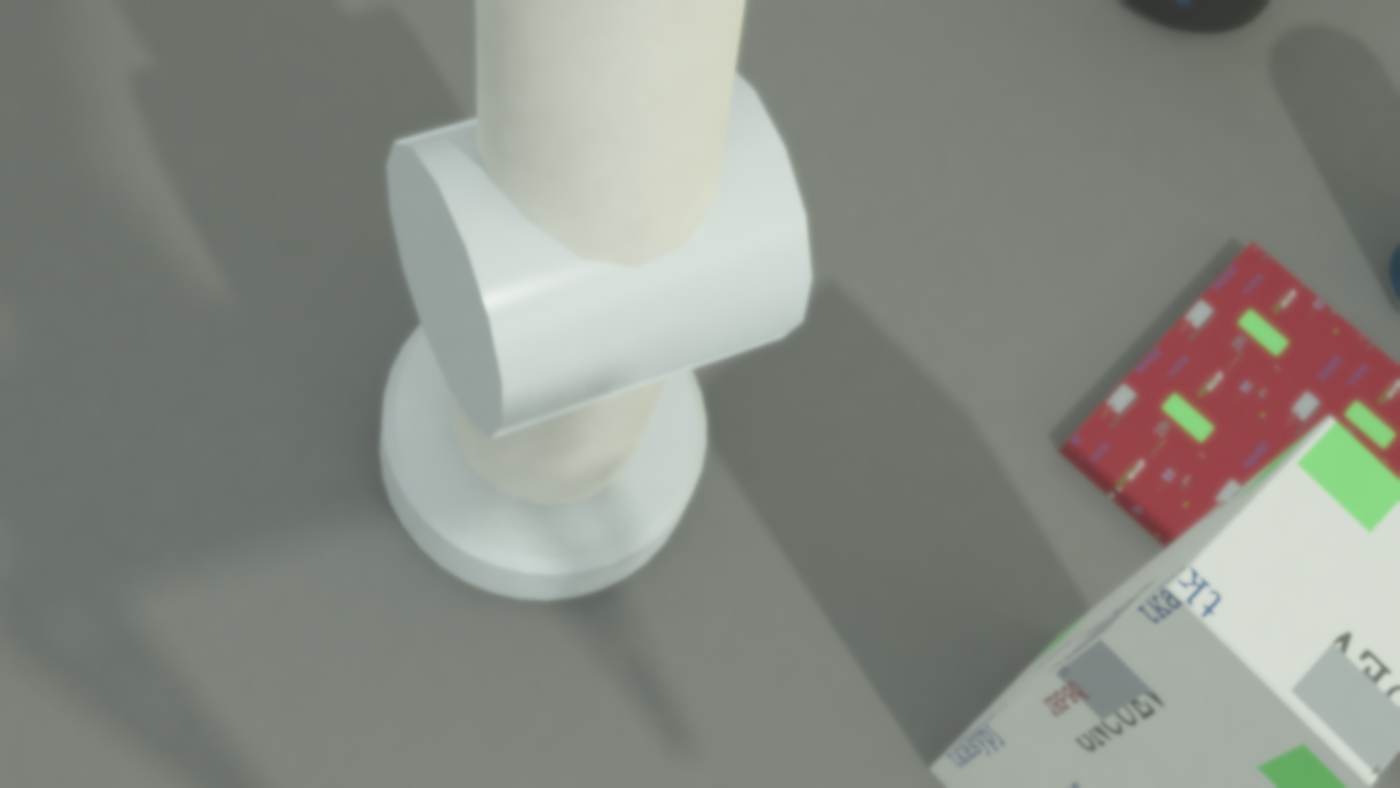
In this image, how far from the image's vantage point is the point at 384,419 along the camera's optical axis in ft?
2.014

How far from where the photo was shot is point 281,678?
60.4cm

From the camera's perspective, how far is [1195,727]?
0.484 meters

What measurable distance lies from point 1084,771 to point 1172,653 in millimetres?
89

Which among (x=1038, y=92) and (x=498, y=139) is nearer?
(x=498, y=139)

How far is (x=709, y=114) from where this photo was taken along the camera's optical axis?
1.460ft

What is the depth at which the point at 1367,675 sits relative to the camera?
0.452 m

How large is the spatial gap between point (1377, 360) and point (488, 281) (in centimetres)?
41.6

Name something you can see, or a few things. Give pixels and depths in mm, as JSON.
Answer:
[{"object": "box", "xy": [1225, 650], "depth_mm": 451}]

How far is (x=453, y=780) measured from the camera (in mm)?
600

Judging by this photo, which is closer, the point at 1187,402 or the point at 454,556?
the point at 454,556

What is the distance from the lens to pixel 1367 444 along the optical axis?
708 millimetres

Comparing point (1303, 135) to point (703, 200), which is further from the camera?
point (1303, 135)

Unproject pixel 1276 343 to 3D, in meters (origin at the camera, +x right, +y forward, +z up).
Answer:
(0.226, 0.719, 0.020)

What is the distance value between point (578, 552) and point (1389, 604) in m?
0.257

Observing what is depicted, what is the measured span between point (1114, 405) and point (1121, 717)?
8.14 inches

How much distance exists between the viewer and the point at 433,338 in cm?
53.0

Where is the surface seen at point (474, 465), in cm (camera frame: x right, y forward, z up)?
(-7.5, 60.6, -2.4)
